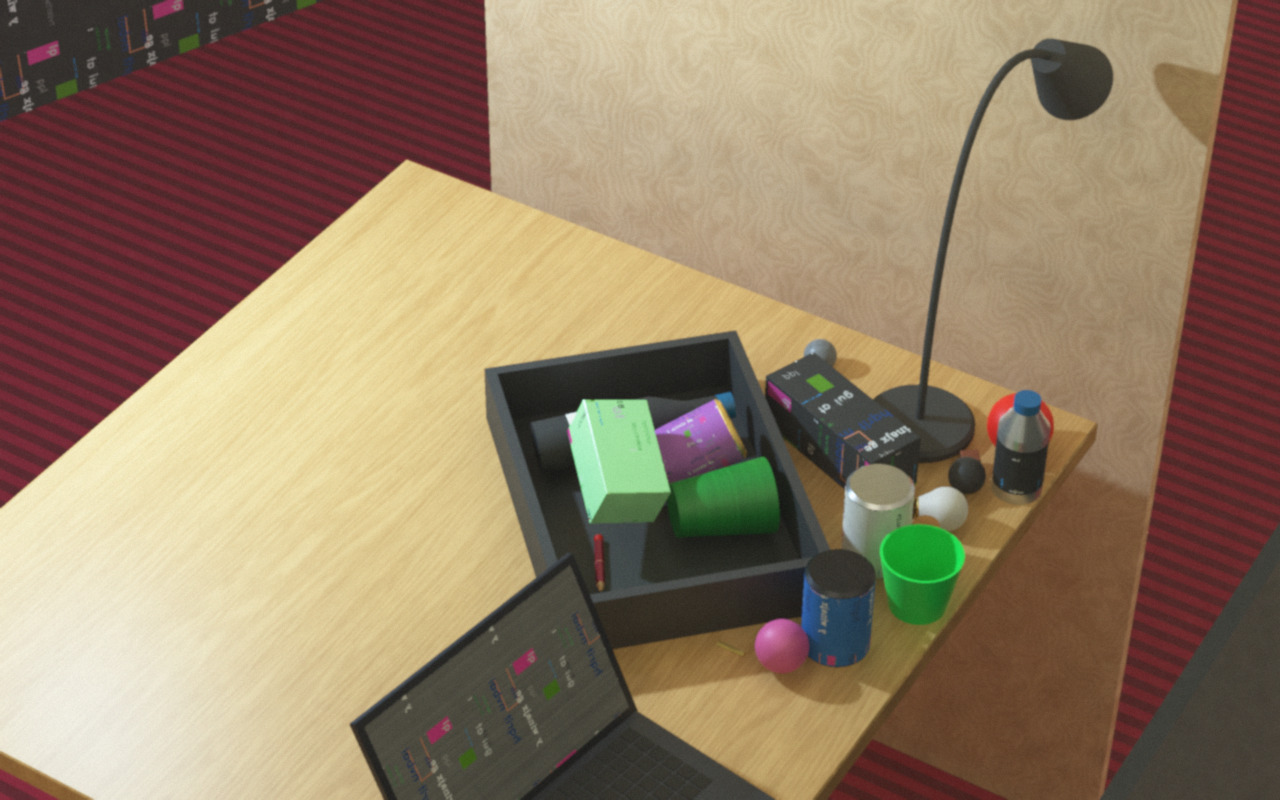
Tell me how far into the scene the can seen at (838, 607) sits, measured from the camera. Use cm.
About 292 cm.

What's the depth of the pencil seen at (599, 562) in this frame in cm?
Looks like 308 cm.

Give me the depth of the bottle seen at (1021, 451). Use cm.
Approximately 312 cm.

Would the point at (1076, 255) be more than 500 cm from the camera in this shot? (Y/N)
N

